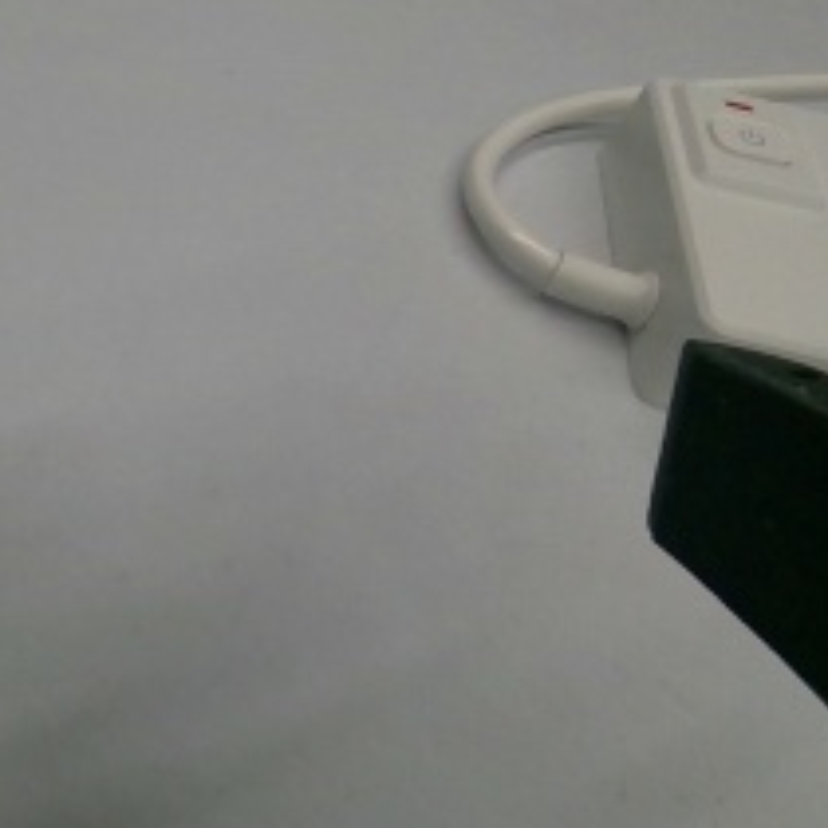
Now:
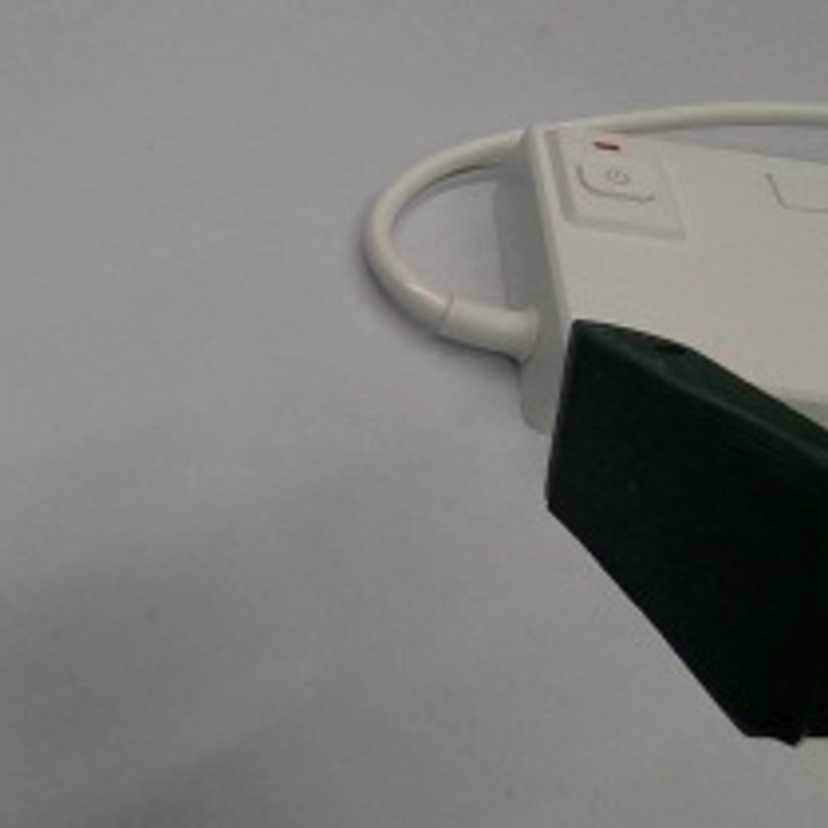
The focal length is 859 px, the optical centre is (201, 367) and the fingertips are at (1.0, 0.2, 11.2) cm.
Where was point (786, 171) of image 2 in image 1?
out of view
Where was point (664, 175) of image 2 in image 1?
[802, 141]
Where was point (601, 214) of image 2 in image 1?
[734, 175]
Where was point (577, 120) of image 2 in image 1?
[703, 80]
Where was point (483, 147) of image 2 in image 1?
[596, 102]
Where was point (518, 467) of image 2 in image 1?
[630, 444]
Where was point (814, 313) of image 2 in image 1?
out of view
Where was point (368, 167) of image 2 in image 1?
[468, 116]
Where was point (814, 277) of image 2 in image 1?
out of view
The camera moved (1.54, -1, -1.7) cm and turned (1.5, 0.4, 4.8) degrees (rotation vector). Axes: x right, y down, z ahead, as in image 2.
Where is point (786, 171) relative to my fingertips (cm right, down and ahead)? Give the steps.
Match in image 1: out of view, so can't triangulate
Depth: about 22.3 cm
Right of the camera: about 15.4 cm
Down from the camera: about -5.2 cm
From the fingertips = (right, down, depth) - fingertips = (15.4, -5.2, 22.3) - (1.0, 0.2, 11.2) = (14.4, -5.4, 11.1) cm
If I closed now, would that point be between the fingertips? no
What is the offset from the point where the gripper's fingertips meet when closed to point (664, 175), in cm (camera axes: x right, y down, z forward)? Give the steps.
Match in image 1: (802, 141)
Lens distortion: small
Without the rotation = (802, 141) rotated by (-1.5, -0.4, -4.8) degrees = (769, 117)
Shift in x = 769 - 664 = 105 px
Pixels from centre = 769 - 201 = 568 px
Depth = (focal length * move right - pixels from centre * move ahead) / shift = (859 * 1.54 - 568 * (-1.7)) / 105 = (1322.86 - (-965.6)) / 105 = 2288.46 / 105 = 21.8 cm
Right of the camera = (x - centre x) * depth / focal length = (664 - 201) * 21.8 / 859 = 11.8 cm
Down from the camera = (y - centre y) * depth / focal length = (175 - 367) * 21.8 / 859 = -4.9 cm
From the fingertips = (right, down, depth) - fingertips = (11.8, -4.9, 21.8) - (1.0, 0.2, 11.2) = (10.8, -5.1, 10.6) cm
If I closed now, would that point be between the fingertips? no
